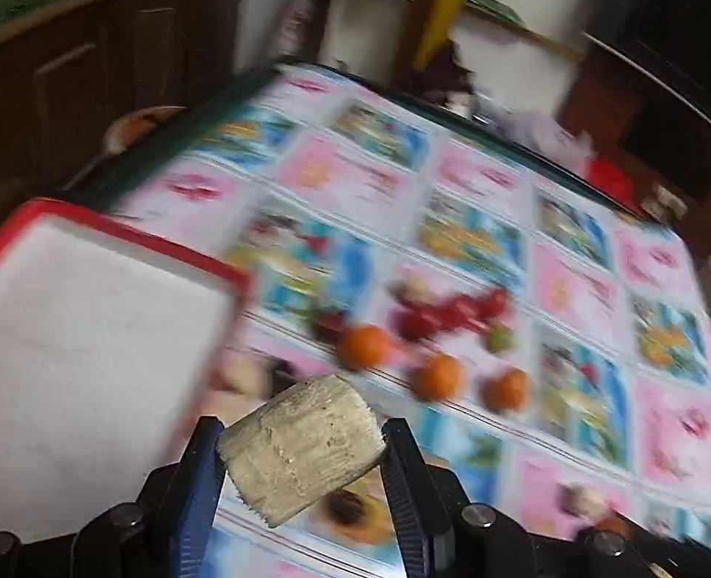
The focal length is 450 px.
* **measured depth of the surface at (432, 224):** 0.466 meters.
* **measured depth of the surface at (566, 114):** 1.446 meters.
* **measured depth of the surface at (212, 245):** 0.357 meters.
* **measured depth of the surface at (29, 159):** 0.915 meters.
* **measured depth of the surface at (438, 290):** 0.403 meters.
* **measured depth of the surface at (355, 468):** 0.088 meters.
